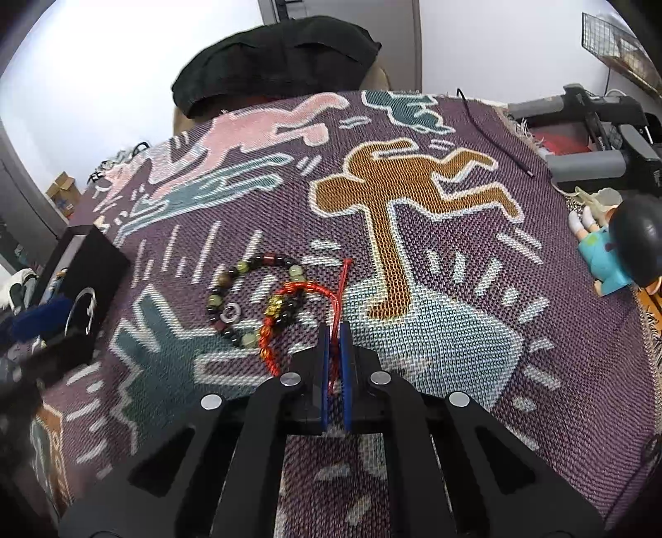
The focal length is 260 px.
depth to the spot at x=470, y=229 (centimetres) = 16
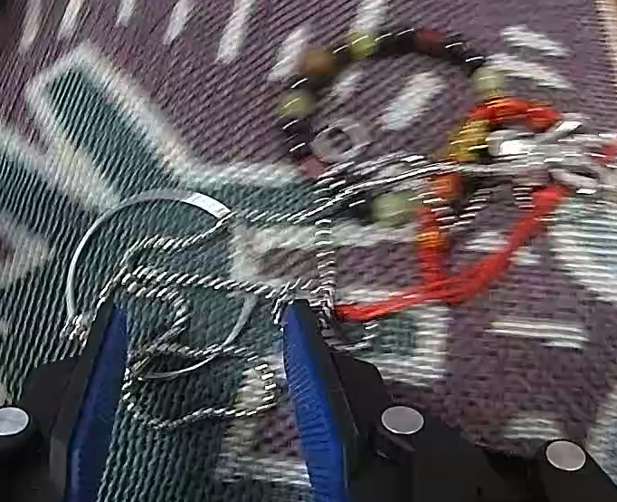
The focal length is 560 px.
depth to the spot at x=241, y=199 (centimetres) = 15
